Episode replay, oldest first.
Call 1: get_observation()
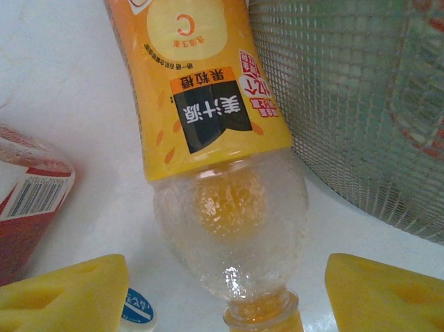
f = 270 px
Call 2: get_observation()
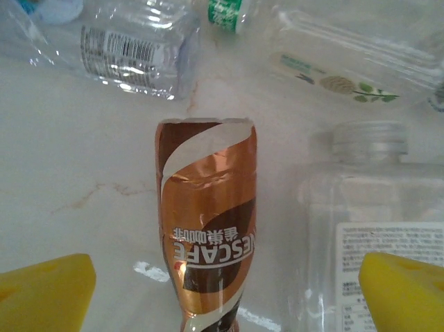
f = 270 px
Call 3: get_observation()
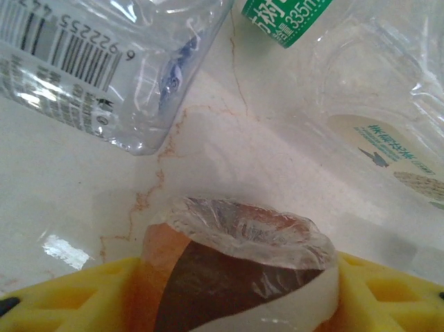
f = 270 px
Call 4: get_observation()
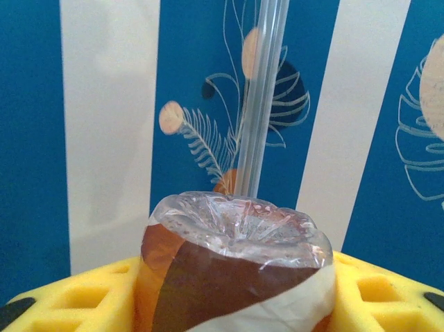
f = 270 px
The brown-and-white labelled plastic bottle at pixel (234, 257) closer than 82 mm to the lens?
Yes
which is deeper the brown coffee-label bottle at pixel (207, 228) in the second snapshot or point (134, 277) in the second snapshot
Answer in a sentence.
Point (134, 277) in the second snapshot is deeper.
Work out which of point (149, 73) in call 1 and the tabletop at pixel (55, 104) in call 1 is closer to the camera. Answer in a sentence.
The nearer one is point (149, 73) in call 1.
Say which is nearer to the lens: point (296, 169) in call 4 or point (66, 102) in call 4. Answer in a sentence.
Point (66, 102) in call 4 is nearer.
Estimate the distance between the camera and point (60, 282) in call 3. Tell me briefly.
Depth: 70 mm.
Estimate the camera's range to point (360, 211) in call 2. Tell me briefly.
Close to 147 mm.
